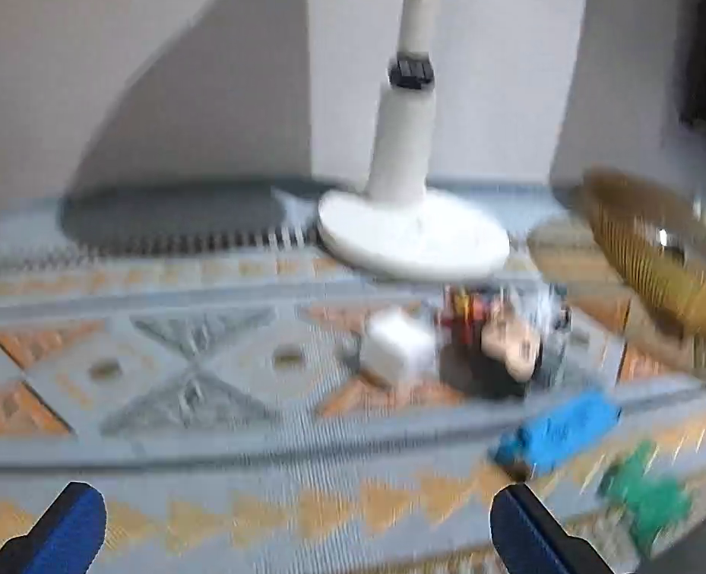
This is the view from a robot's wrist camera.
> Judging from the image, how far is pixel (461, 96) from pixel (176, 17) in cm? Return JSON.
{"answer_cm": 27.1}
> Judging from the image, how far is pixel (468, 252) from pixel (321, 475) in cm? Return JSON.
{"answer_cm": 21.3}
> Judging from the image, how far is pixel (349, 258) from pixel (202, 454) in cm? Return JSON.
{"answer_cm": 18.3}
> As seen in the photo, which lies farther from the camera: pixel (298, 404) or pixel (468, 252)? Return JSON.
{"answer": "pixel (468, 252)"}
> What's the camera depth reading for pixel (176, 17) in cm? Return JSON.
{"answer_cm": 33.2}
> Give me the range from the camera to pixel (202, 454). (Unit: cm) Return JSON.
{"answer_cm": 18.5}
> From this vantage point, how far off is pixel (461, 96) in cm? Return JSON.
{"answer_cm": 42.8}
